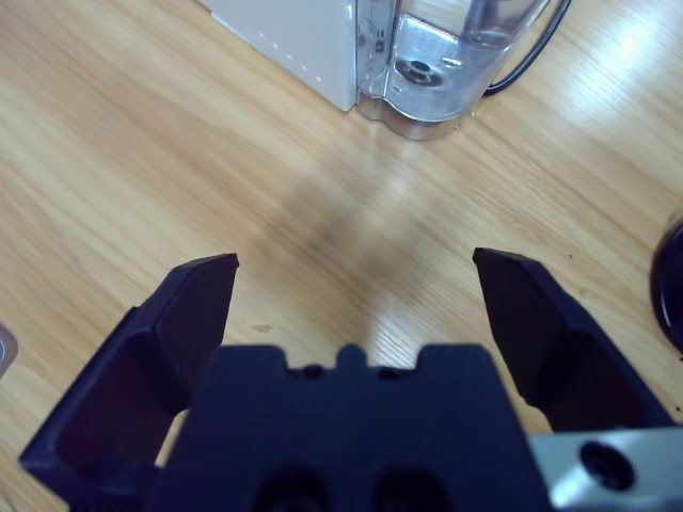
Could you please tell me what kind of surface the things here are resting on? A light wood-grain tabletop
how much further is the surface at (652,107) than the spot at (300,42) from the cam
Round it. around 4 cm
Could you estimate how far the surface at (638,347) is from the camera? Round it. around 21 cm
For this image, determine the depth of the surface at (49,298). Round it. around 22 cm
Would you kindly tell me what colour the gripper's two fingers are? The gripper's two fingers are black.
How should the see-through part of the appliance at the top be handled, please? Gently, avoiding knocks or scratches
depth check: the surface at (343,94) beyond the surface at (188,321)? yes
